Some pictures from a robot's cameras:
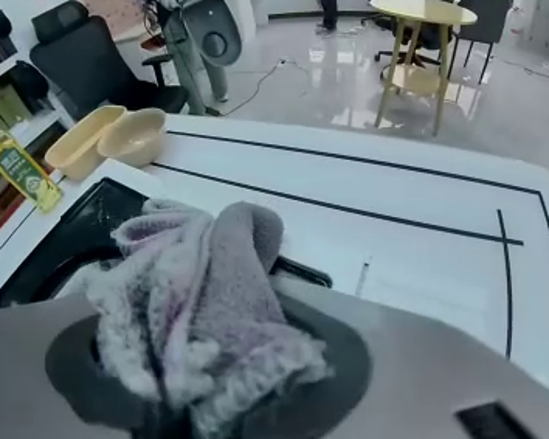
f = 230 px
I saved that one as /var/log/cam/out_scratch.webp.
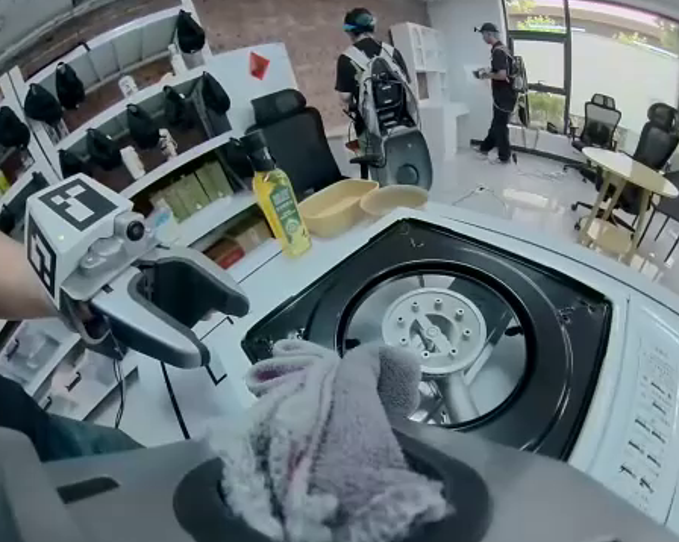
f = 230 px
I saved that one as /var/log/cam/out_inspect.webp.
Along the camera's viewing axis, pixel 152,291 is 180 millimeters out.
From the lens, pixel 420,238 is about 232 millimeters away.
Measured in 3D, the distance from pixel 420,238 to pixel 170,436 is 379 millimeters.
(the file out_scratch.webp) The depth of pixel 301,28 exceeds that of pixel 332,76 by 836 millimeters.
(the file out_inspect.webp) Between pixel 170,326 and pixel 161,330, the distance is 7 millimeters.
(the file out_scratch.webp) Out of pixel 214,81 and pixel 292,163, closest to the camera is pixel 292,163.
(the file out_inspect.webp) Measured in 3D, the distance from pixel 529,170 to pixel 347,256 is 3616 millimeters.
